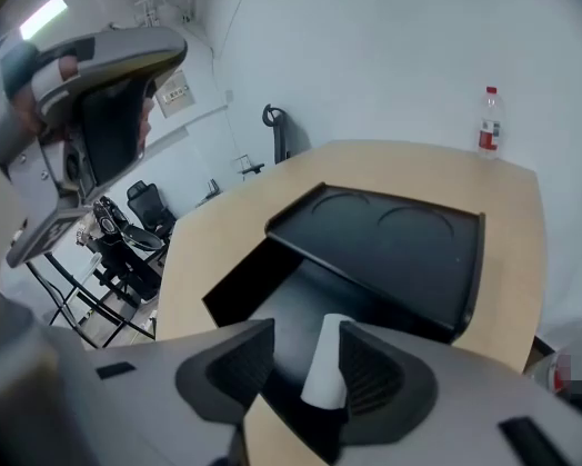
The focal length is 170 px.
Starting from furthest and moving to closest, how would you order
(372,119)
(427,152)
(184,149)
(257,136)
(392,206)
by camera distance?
1. (184,149)
2. (257,136)
3. (372,119)
4. (427,152)
5. (392,206)

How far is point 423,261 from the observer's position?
0.137 metres

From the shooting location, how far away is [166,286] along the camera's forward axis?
15.75 inches

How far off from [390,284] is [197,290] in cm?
37.1

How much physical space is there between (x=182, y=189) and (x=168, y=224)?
64.3cm

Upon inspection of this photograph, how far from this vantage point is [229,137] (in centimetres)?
233.2

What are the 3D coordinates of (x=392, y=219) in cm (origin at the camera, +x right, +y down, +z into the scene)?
(12.9, -1.8, 19.2)

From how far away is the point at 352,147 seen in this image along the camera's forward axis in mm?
727

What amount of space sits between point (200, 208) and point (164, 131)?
7.058ft

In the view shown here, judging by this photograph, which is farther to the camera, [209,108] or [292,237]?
[209,108]

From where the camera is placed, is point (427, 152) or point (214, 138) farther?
point (214, 138)

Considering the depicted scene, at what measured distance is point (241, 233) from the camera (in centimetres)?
45.2

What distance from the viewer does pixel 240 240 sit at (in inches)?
16.74

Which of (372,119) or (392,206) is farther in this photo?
(372,119)

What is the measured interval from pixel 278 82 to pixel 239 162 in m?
1.685

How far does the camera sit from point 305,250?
0.690ft

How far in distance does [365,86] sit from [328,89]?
0.260 meters

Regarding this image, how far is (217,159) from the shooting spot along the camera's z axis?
241.7cm

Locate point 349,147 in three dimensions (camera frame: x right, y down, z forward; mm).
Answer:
(277, -419, 740)

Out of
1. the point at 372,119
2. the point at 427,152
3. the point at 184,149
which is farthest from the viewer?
the point at 184,149

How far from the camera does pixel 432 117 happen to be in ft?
1.434

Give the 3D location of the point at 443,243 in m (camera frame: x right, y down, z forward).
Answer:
(0.163, 0.010, 0.139)

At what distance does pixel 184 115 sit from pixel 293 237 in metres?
2.786
